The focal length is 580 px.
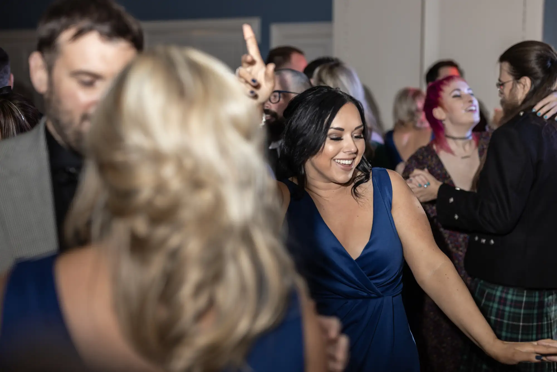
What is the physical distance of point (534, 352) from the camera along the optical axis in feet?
5.04

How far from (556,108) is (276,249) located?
1.69 meters

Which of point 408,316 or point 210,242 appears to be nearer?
point 210,242

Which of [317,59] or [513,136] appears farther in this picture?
[317,59]

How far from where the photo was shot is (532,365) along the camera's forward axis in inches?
85.4

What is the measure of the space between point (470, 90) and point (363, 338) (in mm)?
1710

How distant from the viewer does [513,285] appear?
2.20 metres

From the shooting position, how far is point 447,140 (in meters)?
2.88

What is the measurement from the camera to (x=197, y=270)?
2.35 feet

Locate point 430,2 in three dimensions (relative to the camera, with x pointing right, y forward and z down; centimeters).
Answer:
(126, 479, -152)

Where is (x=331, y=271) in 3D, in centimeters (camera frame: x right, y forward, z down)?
(16, 177, 26)

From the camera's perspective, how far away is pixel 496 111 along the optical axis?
349 centimetres

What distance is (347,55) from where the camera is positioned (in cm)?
500

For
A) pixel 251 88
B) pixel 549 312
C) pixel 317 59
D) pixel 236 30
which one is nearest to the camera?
pixel 251 88

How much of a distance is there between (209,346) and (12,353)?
0.26 meters

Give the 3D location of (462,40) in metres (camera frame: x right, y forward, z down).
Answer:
(1.52, 4.77, -1.20)

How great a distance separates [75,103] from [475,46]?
168 inches

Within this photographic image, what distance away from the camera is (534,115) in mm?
2119

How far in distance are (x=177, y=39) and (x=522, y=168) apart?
17.0 feet

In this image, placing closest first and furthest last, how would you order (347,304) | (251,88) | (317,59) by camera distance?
(251,88)
(347,304)
(317,59)

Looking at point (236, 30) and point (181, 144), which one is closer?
point (181, 144)

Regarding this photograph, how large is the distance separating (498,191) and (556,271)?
0.38 m

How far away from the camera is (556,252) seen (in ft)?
7.09
